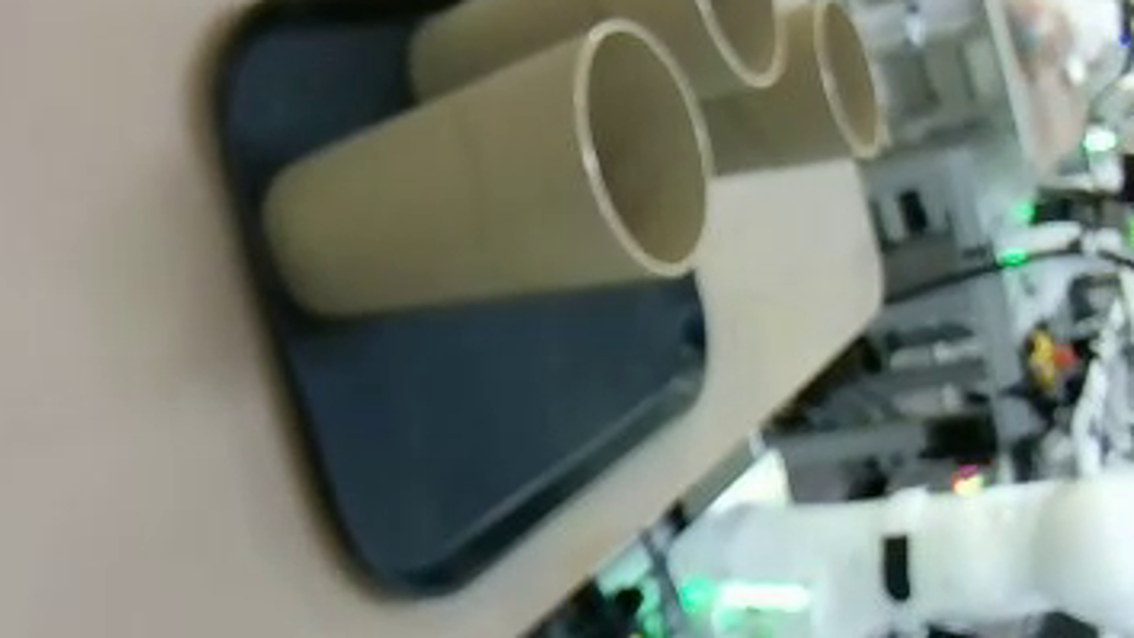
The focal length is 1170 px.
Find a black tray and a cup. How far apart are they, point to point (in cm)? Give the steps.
Black tray: at (450, 421), depth ≈ 51.8 cm
Cup: at (549, 174), depth ≈ 35.6 cm
Difference in the image plane ≈ 10.3 cm
Depth difference = 51.8 − 35.6 = 16.2 cm
Distance = √(difference in the image plane² + depth difference²) = √(10.3² + 16.2²) = 19.2 cm
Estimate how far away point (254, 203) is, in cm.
44.5
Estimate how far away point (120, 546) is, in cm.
37.2
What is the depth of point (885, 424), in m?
2.474
